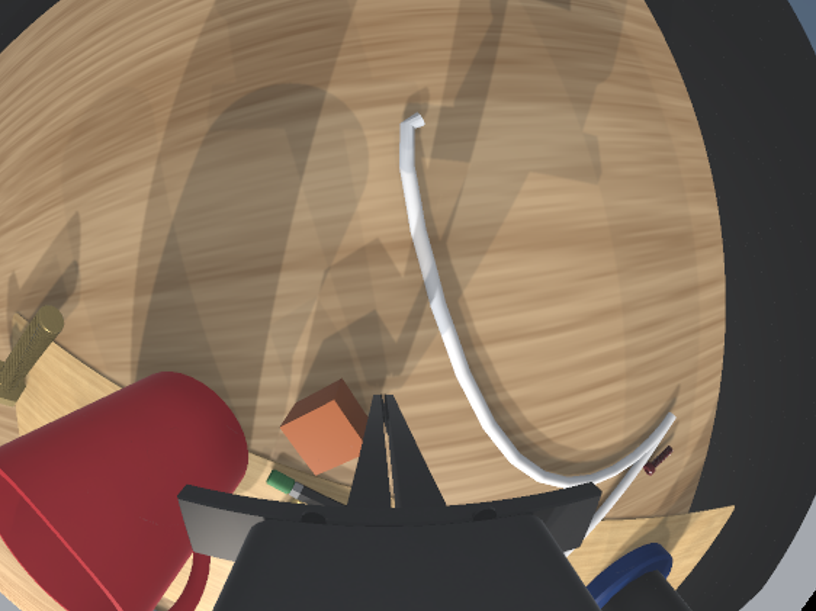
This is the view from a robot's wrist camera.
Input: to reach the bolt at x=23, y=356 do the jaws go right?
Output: no
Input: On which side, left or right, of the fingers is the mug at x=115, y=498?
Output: Left, as far as I can tell.
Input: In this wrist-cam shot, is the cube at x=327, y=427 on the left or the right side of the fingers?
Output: Left, judging by the image.
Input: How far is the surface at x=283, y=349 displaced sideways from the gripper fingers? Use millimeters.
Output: 45 millimeters to the left.
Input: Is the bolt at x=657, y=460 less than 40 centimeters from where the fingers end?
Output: yes
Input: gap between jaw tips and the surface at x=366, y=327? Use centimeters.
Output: Distance is 3.4 centimeters.
